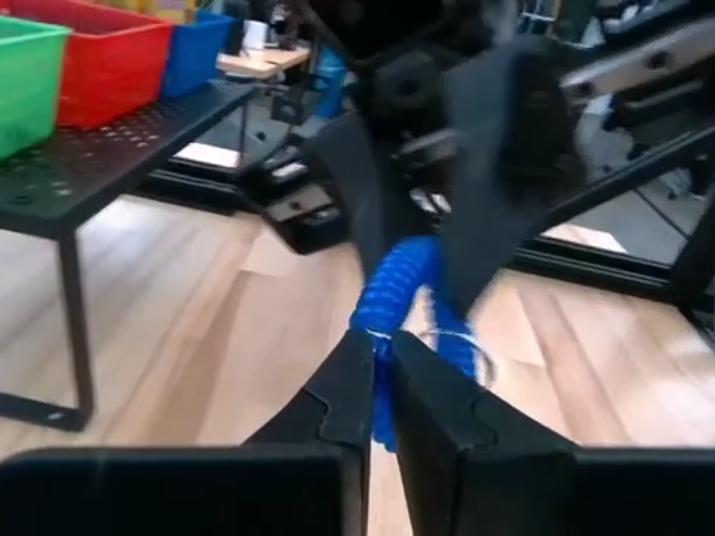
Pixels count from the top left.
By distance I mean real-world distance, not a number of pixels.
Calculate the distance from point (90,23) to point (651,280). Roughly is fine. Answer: Approx. 61 centimeters
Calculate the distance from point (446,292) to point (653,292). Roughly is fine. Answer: Approx. 53 centimeters
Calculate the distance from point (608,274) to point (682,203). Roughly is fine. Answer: Approx. 379 centimeters
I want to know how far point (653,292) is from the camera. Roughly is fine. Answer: Approx. 56 centimeters
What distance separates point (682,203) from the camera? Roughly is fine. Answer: Approx. 366 centimeters
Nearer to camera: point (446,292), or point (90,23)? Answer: Point (446,292)
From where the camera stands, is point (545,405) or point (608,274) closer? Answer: Point (545,405)
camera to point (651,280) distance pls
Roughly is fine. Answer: Approx. 56 centimeters
